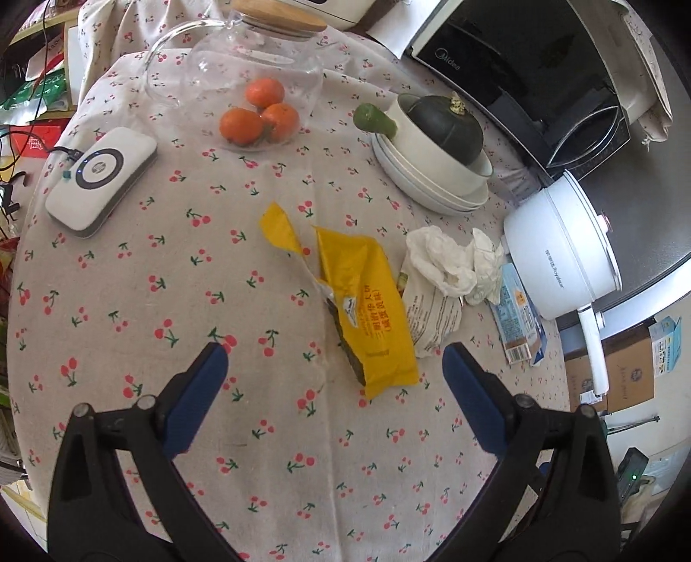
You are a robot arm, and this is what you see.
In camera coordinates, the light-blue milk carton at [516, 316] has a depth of 247 millimetres.
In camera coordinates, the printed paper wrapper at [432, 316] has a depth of 211 millimetres.
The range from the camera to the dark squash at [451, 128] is 239 millimetres.
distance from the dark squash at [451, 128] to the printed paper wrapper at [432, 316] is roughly 200 millimetres
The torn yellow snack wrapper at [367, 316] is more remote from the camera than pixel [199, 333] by 48 millimetres.
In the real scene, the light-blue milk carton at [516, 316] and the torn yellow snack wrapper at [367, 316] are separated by 193 millimetres, point to point.
